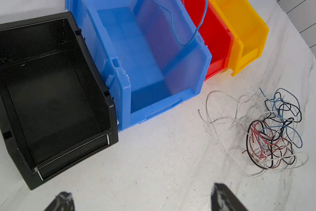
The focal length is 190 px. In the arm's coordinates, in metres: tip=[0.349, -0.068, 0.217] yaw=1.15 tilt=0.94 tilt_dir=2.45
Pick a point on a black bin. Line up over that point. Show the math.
Black bin: at (43, 106)
Where the gripper would land: (81, 187)
Offset right in the picture ~ -0.065 m
Offset up in the picture ~ 0.102 m
Picture right, in the arm's axes = (cos(yaw), sin(yaw)) = (cos(1.15), sin(1.15)) = (0.408, 0.913)
Picture up, in the arm's axes = (-sin(yaw), cos(yaw)) = (-0.913, 0.408)
Move = offset right * picture right + offset up * picture up = -0.065 * (0.408, 0.913) + 0.102 * (-0.913, 0.408) = (-0.120, -0.018) m
Goal = tip + move = (0.349, -0.068) + (-0.120, -0.018) = (0.229, -0.086) m
Distance to move = sqrt((-0.120)**2 + (-0.018)**2) = 0.121 m
Already lined up (within 0.02 m)? 0.121 >= 0.02, so no
